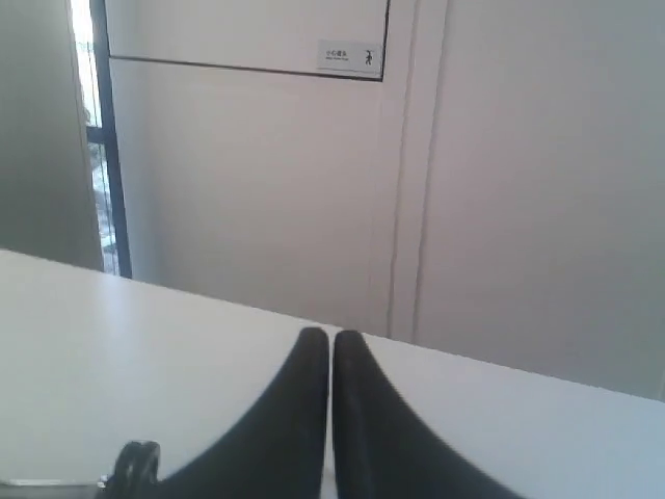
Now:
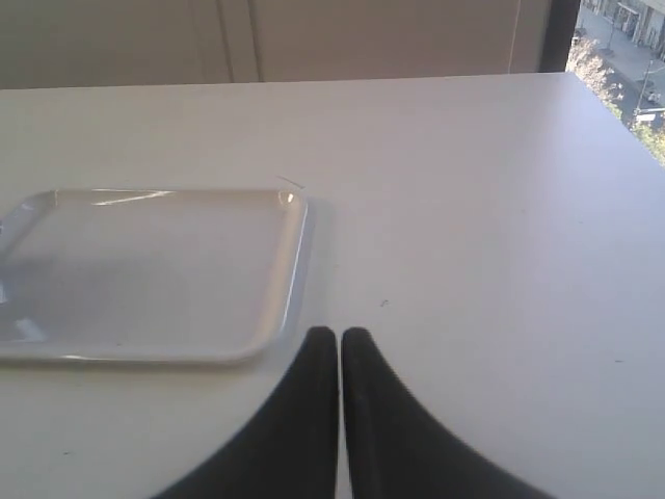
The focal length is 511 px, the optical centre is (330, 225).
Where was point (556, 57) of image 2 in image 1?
out of view
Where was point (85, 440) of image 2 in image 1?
out of view
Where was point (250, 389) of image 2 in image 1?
out of view
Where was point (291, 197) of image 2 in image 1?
out of view
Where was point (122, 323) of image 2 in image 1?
out of view
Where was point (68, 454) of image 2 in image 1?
out of view
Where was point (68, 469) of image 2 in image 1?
out of view
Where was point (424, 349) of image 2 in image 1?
out of view
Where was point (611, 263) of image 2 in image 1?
out of view
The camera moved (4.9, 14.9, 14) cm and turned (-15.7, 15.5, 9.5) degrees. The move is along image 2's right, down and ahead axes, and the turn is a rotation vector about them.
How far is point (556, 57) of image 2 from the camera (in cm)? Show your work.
Same point in image 1: out of view, so can't triangulate
Depth ≈ 76.7 cm
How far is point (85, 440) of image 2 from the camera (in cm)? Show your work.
Same point in image 1: out of view, so can't triangulate
Depth ≈ 25.9 cm
